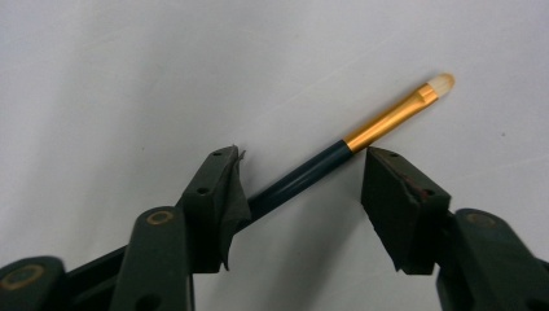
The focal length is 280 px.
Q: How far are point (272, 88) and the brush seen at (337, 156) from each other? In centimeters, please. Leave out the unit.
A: 3.4
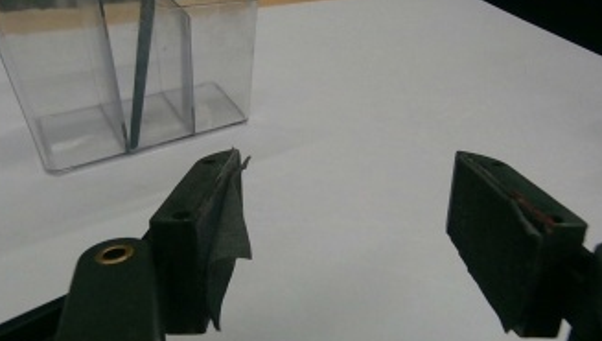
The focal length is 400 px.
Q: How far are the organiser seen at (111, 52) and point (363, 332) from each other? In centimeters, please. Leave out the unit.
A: 17.9
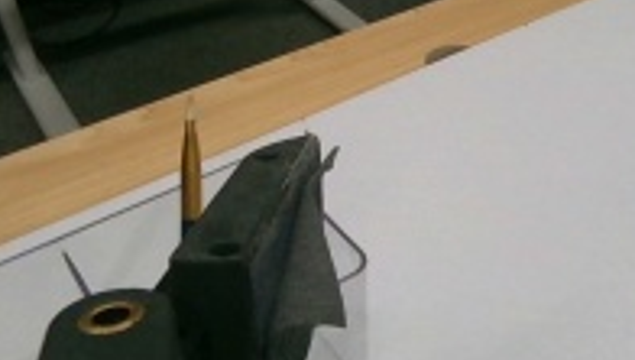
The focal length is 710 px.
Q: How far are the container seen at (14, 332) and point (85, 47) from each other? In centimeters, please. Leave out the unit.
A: 170.8
